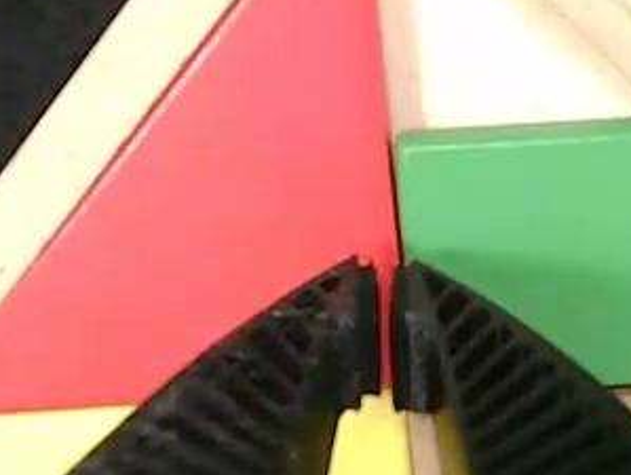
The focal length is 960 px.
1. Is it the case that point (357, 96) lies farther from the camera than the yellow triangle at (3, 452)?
No.
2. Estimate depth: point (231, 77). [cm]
12.7cm.
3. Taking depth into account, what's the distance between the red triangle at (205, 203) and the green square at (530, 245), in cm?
4.4cm.
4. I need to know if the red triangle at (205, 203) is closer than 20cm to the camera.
Yes.
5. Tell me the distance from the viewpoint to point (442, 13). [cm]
12.5cm.
